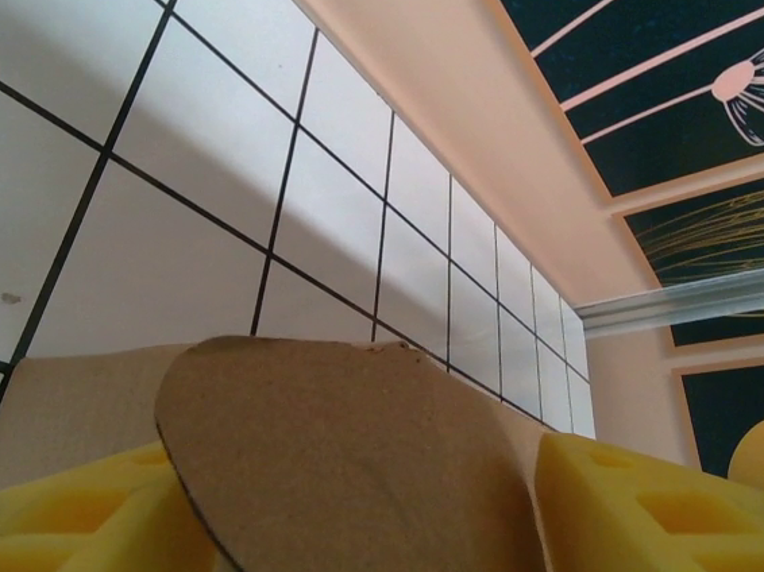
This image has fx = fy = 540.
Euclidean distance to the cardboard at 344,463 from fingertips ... 25 millimeters
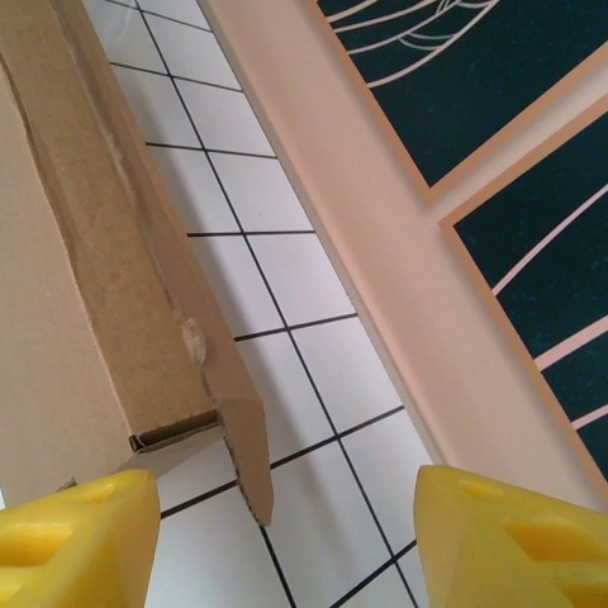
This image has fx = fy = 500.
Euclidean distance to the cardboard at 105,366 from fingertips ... 80 millimeters
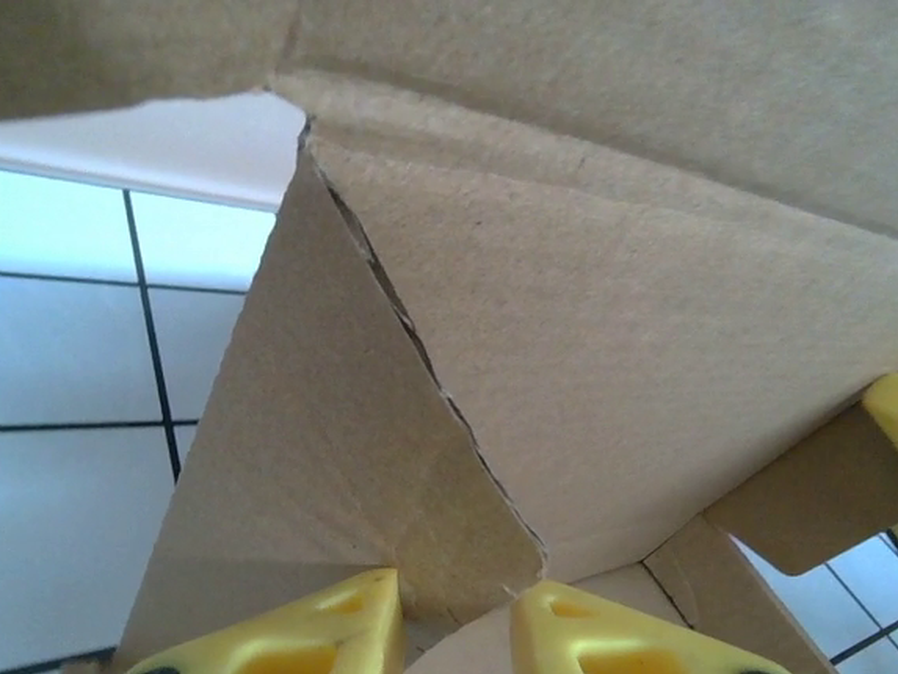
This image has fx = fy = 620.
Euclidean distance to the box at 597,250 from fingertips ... 60 millimeters
